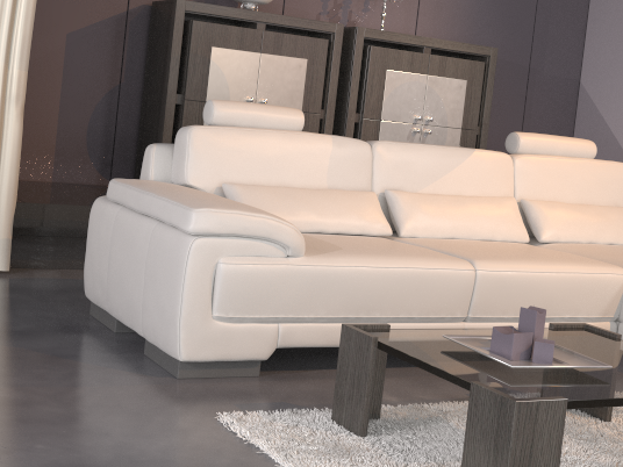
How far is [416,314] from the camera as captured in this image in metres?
3.52

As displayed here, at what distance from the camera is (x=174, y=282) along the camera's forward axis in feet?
10.2

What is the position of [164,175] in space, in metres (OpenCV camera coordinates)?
(-0.55, -0.22, 3.83)

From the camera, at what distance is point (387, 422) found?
9.63ft

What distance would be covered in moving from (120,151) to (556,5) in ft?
11.1

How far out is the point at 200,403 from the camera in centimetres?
293

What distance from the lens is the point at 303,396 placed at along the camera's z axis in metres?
3.14

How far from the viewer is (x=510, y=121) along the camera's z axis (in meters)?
7.25

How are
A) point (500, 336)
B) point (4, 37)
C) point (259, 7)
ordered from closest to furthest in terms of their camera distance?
1. point (500, 336)
2. point (4, 37)
3. point (259, 7)

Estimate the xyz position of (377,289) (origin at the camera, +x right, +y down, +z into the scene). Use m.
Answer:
(0.21, 0.18, 3.40)

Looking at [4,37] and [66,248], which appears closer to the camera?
[4,37]

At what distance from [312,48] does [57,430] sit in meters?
3.73

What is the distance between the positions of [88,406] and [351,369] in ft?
2.34

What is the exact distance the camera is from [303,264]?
3249mm

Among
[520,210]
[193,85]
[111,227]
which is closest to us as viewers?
[111,227]

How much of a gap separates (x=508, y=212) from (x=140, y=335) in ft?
5.73

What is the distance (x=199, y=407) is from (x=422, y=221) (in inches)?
59.8

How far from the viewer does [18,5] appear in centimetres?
430

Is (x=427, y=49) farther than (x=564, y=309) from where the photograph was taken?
Yes

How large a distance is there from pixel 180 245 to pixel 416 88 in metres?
3.48

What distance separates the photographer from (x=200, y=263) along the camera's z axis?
10.1 feet

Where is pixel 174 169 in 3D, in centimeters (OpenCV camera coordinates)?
(-51, -24, 381)

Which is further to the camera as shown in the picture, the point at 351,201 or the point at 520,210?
the point at 520,210
